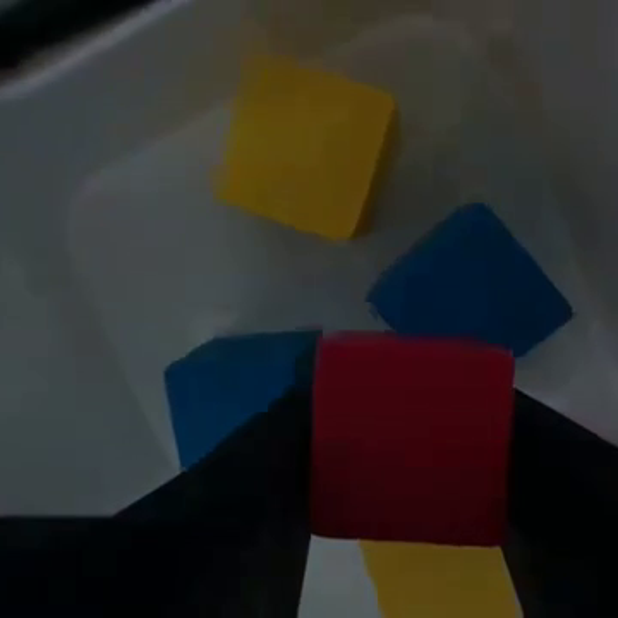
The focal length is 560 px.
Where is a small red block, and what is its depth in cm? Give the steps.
Location: (412, 395)
Opposite edges: (404, 540), (416, 339)
Apparent size = √((416 − 404)² + (540 − 339)²) = 201 px
True size ≈ 2.9 cm
Distance from the camera = focal length × true size / apparent size = 560 × 2.9 / 201 = 8.1 cm
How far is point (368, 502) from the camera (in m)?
0.08
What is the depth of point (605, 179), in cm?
13.5
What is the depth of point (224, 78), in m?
0.14
